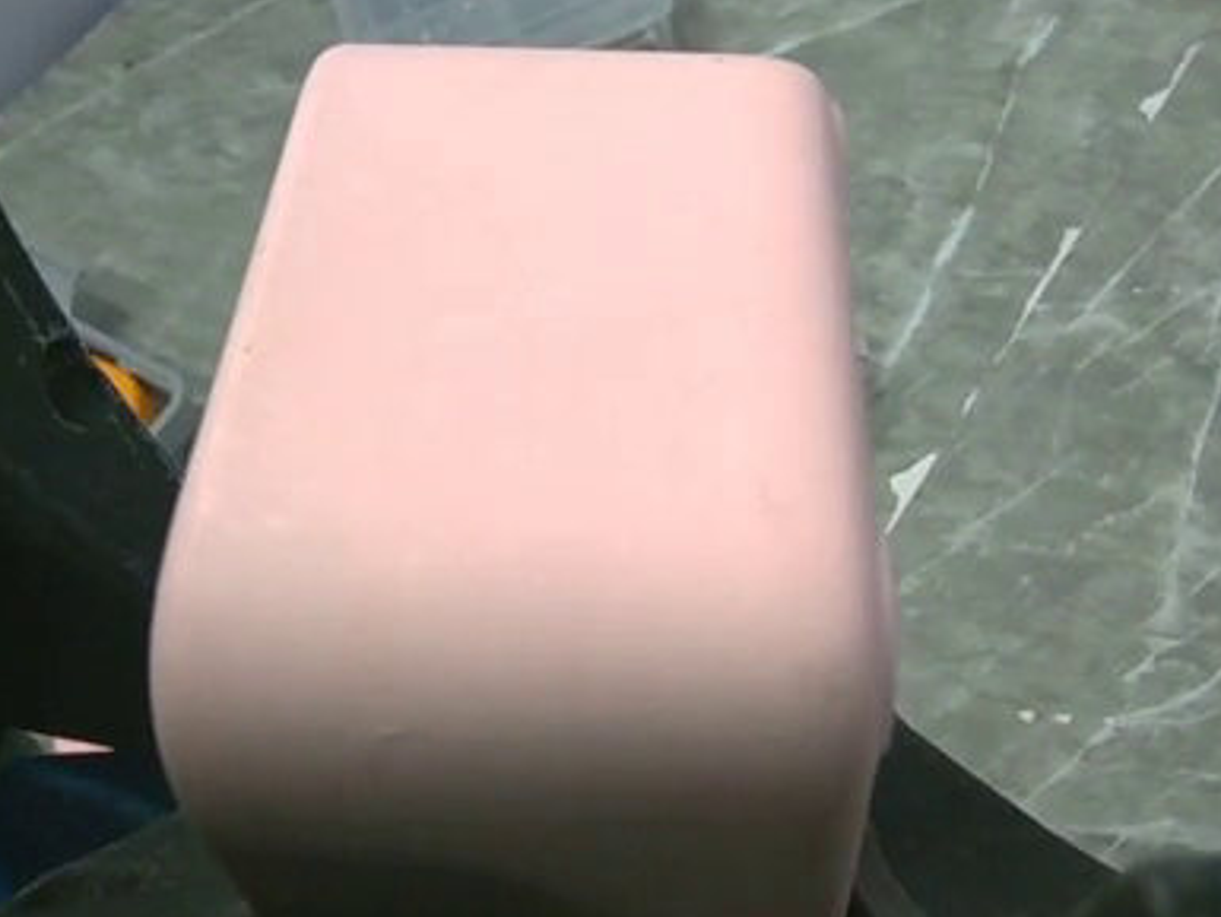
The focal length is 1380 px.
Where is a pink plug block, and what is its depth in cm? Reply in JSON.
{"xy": [534, 566], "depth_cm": 5.6}
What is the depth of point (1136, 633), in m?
0.423
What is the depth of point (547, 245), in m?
0.067
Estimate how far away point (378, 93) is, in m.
0.074
